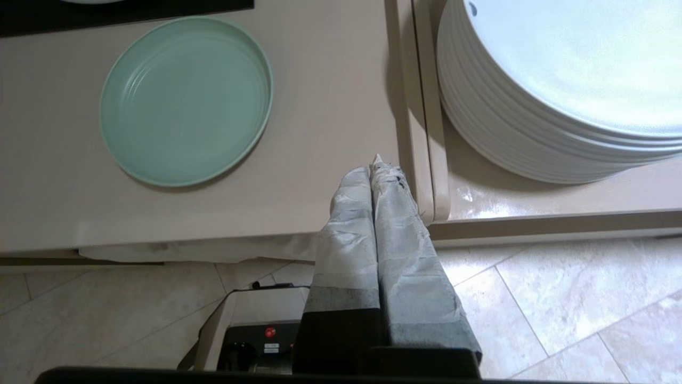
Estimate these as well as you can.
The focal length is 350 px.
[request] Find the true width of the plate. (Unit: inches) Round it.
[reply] 7 in.
